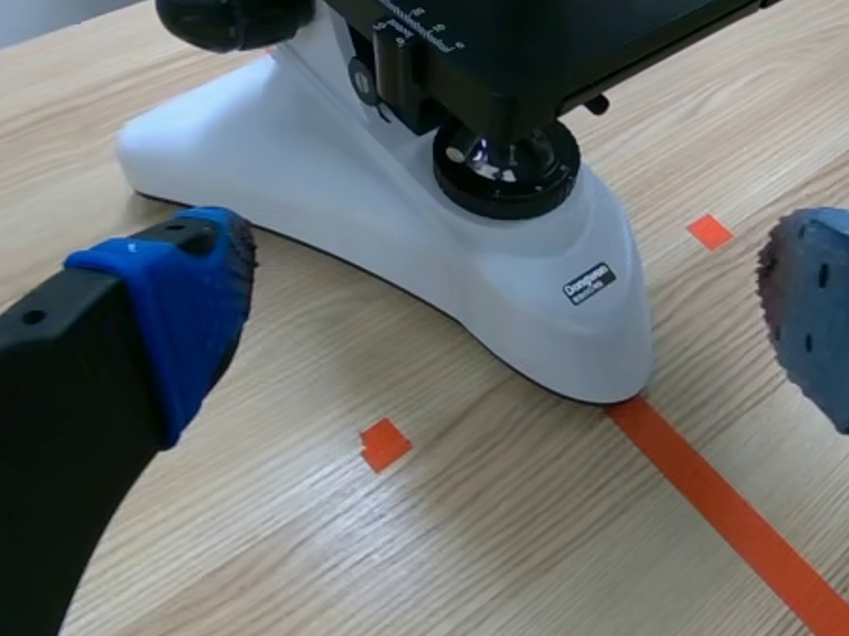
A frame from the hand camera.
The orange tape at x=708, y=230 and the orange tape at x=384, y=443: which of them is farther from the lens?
The orange tape at x=708, y=230
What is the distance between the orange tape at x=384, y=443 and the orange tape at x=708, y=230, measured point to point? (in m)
0.22 m
